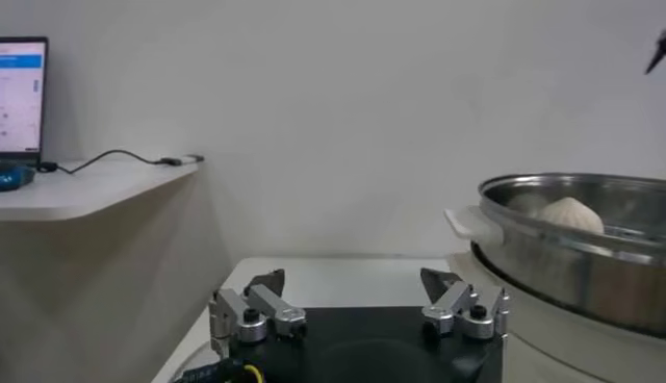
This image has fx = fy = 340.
Quick one: how much further out is the spot at pixel (x=597, y=66) than the spot at pixel (x=615, y=186) in centimeters? Approximately 16.2 cm.
What depth would a depth sensor at the camera report for the spot at pixel (x=361, y=96) in centimeters? Approximately 68.5 cm.
What's the range from the camera to the spot at pixel (x=597, y=128) in centimeters? Depth: 66.2 cm.
What distance is the spot at pixel (x=555, y=159) from the camera at in centimeters? Its depth is about 68.3 cm.
How far back from the lens is the spot at pixel (x=461, y=166) in centimeters? The depth is 70.1 cm.
How far does the camera sit from the spot at pixel (x=551, y=138) in centimeters? Roughly 67.4 cm.
I'd like to know the distance between the spot at pixel (x=361, y=96) and the spot at pixel (x=461, y=166). In centimeters, please. About 24.8 cm apart.
how far the spot at pixel (x=597, y=128) from the spot at pixel (x=555, y=159)
In centimeters, please. Estimated: 9.4 cm.
